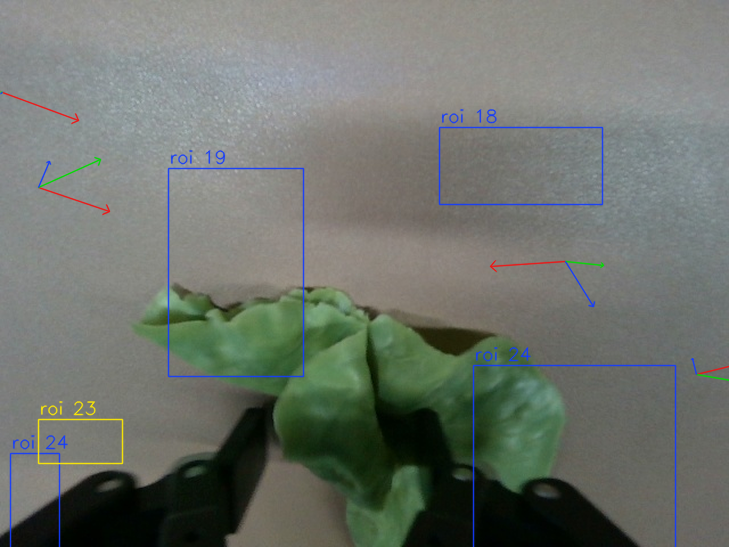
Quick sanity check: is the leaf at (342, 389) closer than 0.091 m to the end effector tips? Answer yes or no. Yes.
